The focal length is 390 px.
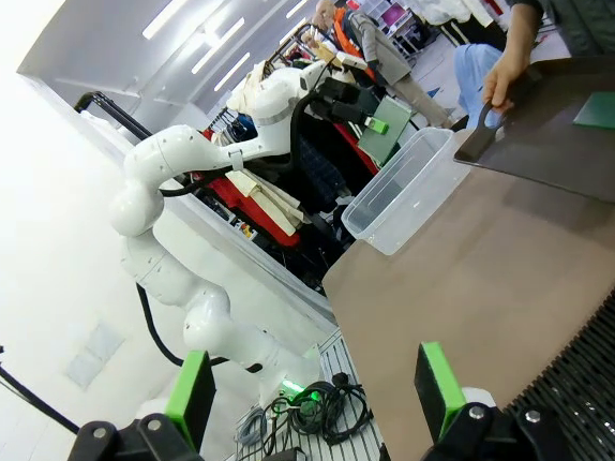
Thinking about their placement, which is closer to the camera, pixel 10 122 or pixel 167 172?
pixel 167 172

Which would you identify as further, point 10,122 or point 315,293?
point 315,293

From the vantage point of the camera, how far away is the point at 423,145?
97.9 centimetres

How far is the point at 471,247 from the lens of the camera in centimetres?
66.5

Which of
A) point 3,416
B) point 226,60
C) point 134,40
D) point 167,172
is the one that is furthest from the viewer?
point 226,60

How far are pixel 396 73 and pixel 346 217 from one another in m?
2.578

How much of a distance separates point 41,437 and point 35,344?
678 millimetres

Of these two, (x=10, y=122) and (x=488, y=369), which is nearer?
(x=488, y=369)

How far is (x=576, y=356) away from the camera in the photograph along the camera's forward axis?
1.132 feet

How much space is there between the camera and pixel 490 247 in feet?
2.037

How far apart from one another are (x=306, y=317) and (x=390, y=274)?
1.375 meters

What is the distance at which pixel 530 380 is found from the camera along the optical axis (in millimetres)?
387

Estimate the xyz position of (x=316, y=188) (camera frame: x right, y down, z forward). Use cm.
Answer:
(4.9, -22.6, 206.2)

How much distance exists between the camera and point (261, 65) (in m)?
1.990

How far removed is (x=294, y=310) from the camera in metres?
2.110

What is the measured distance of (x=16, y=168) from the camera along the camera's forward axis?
1.737 meters

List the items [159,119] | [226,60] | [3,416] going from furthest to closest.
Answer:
[226,60], [159,119], [3,416]

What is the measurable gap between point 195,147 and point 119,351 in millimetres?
1770

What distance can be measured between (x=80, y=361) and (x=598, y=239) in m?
2.629

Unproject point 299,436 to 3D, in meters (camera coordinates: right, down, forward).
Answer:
(-0.020, 0.512, 0.870)

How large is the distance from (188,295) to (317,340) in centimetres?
139.7

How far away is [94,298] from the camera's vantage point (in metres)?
1.995

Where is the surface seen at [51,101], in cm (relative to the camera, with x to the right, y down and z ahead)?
(-141.4, -73.0, 173.8)
